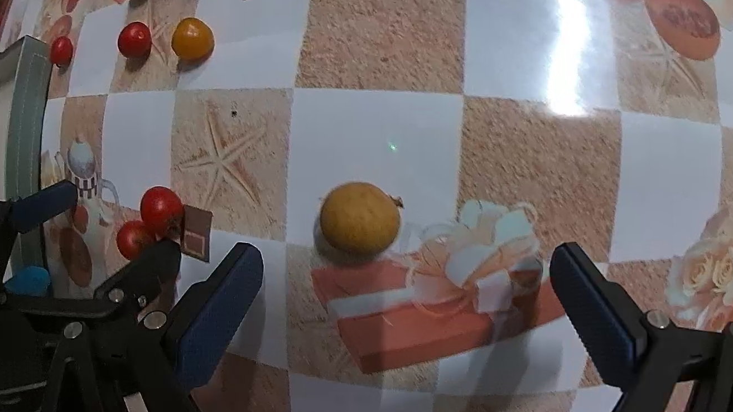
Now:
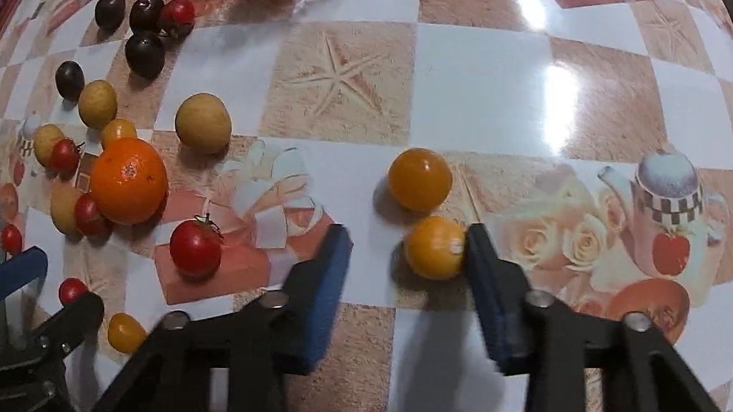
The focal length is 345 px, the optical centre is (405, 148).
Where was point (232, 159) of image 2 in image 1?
out of view
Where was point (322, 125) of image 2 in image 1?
out of view
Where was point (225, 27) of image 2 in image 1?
out of view
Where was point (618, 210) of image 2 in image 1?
out of view
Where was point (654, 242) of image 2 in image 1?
out of view
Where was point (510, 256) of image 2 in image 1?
out of view
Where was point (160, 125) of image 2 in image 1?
out of view
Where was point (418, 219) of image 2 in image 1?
out of view
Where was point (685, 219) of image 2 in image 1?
out of view
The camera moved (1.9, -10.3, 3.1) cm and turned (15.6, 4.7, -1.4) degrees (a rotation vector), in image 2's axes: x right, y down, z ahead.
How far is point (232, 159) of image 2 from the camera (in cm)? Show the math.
In image 1: out of view, so can't triangulate
Estimated depth ≈ 13.8 cm
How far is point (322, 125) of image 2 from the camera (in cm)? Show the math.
In image 1: out of view, so can't triangulate
Estimated depth ≈ 14.2 cm
